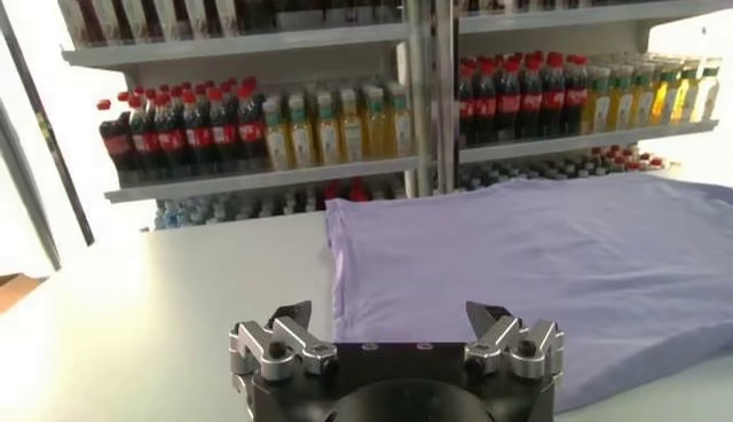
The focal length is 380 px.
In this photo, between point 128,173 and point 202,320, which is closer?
point 202,320

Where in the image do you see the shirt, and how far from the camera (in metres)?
[538,245], 0.439 metres

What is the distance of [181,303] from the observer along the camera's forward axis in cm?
38.9

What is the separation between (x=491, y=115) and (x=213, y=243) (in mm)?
902

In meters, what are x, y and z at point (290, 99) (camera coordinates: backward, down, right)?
(-1.078, -0.335, -0.217)

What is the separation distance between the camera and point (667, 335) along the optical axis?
28.5cm

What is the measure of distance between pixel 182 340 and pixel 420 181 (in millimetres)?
906

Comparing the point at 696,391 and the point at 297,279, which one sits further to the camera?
the point at 297,279

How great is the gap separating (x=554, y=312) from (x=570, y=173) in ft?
3.731

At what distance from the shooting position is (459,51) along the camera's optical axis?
133.9cm

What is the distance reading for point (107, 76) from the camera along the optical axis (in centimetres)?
124.6

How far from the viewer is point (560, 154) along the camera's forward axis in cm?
144.0

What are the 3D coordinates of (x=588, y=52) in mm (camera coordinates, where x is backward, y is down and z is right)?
(-1432, -629, 848)

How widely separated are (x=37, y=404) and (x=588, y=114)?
136.2 centimetres

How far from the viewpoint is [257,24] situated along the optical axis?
3.231 ft

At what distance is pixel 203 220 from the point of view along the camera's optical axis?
3.808 ft

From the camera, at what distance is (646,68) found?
3.692 feet
